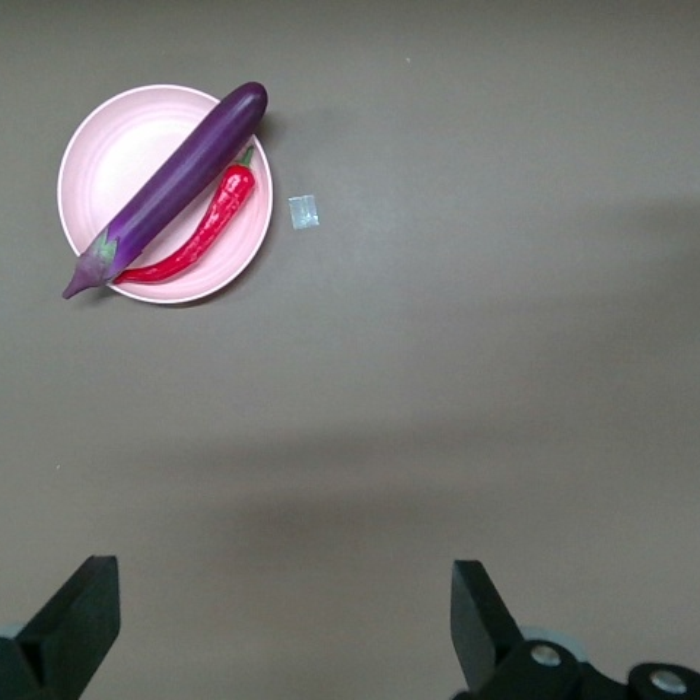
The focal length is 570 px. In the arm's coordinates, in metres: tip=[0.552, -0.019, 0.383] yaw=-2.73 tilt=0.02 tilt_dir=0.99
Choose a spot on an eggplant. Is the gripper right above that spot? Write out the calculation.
Eggplant: pixel (213, 145)
Going straight down, the gripper lands at: (321, 380)
Gap right in the picture ≈ -0.089 m
Gap up in the picture ≈ 0.213 m
Picture right, in the arm's axes = (cos(yaw), sin(yaw)) = (cos(-2.73), sin(-2.73)) = (-0.916, -0.400)
Picture up, in the arm's axes = (-sin(yaw), cos(yaw)) = (0.400, -0.916)
Move = gap right * picture right + gap up * picture up = -0.089 * (-0.916, -0.400) + 0.213 * (0.400, -0.916) = (0.167, -0.160) m
New position = tip + move = (0.552, -0.019) + (0.167, -0.160) = (0.719, -0.179) m
Length of the move = sqrt(0.167^2 + (-0.160)^2) = 0.231 m
Lined up (within 0.02 m)? 0.231 >= 0.02, so no
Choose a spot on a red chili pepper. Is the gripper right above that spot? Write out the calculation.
Red chili pepper: pixel (236, 185)
Going straight down, the gripper lands at: (321, 380)
Gap right in the picture ≈ -0.074 m
Gap up in the picture ≈ 0.183 m
Picture right, in the arm's axes = (cos(yaw), sin(yaw)) = (cos(-2.73), sin(-2.73)) = (-0.916, -0.400)
Picture up, in the arm's axes = (-sin(yaw), cos(yaw)) = (0.400, -0.916)
Move = gap right * picture right + gap up * picture up = -0.074 * (-0.916, -0.400) + 0.183 * (0.400, -0.916) = (0.141, -0.138) m
New position = tip + move = (0.552, -0.019) + (0.141, -0.138) = (0.693, -0.157) m
Length of the move = sqrt(0.141^2 + (-0.138)^2) = 0.197 m
Lined up (within 0.02 m)? 0.197 >= 0.02, so no
